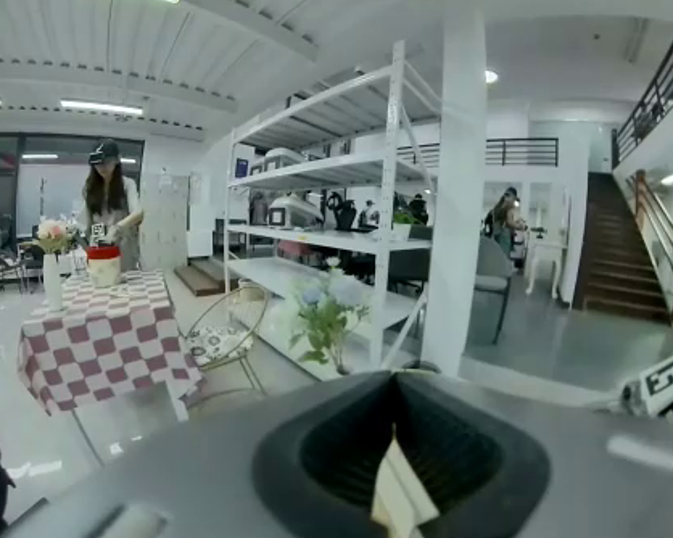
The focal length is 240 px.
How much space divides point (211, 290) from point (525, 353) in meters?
3.731

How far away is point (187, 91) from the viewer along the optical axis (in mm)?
2768

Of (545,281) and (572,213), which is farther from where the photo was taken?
(545,281)

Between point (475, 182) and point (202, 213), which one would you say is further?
point (202, 213)

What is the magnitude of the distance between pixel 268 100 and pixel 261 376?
3.150 metres

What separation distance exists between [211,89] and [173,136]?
1672 millimetres

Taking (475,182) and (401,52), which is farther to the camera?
(475,182)

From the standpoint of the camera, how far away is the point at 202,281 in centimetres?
370.1

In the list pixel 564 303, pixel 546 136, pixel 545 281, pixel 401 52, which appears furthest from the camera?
pixel 546 136

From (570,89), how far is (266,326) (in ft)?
26.858

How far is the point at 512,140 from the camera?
16.308ft

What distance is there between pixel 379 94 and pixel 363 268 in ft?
5.051

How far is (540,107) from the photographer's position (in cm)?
437.5

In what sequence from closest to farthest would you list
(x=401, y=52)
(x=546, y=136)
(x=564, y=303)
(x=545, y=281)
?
1. (x=401, y=52)
2. (x=564, y=303)
3. (x=545, y=281)
4. (x=546, y=136)

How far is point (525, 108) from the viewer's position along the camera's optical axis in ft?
15.032

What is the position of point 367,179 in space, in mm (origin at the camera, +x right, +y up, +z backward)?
(211, 640, -1653)

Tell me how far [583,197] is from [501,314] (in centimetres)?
196.5

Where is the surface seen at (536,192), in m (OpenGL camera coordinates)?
(5.056, 1.947, -4.687)

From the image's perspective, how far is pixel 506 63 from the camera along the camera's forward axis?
3.544m

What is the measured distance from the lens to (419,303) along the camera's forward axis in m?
1.381

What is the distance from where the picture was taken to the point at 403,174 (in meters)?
1.342

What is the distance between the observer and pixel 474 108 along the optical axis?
41.79 inches

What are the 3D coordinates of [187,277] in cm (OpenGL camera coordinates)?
(-246.0, -16.6, -384.5)
